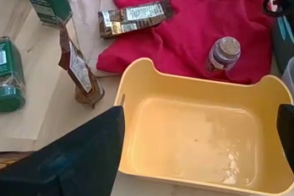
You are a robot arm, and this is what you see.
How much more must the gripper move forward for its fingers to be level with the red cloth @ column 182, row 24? 36.2 cm
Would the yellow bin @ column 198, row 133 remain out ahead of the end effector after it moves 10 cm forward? yes
